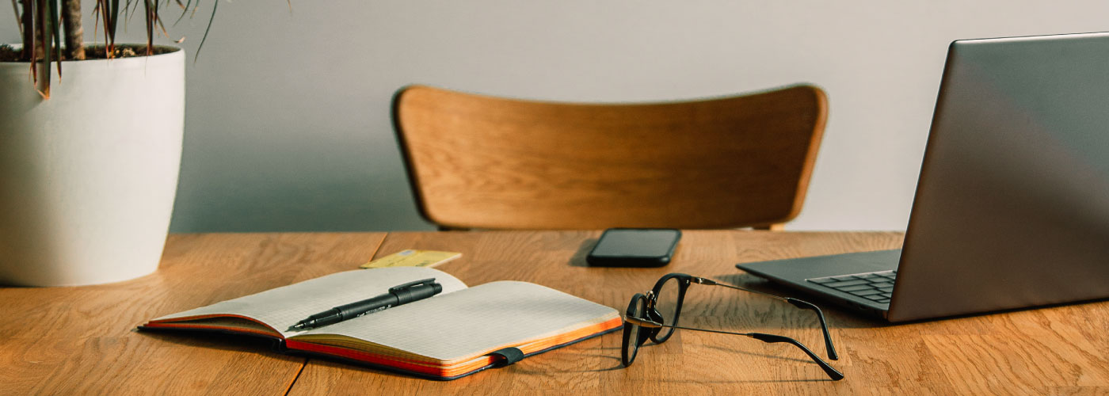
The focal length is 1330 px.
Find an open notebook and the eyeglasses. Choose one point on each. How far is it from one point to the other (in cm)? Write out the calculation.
Open notebook: at (416, 324), depth: about 79.9 cm
Eyeglasses: at (668, 310), depth: about 86.9 cm
Offset in the image plane: about 15.7 cm
Depth offset = 86.9 - 79.9 = 7.0 cm
Straight-line distance = sqrt(offset in the image plane^2 + depth offset^2) = sqrt(15.7^2 + 7.0^2) = 17.2 cm
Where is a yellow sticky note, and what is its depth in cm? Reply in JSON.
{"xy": [413, 259], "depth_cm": 103.3}
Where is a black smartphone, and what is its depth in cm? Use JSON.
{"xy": [634, 248], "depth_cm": 103.3}
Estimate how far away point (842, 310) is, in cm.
86.4
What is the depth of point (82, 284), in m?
0.959
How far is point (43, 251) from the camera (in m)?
0.939
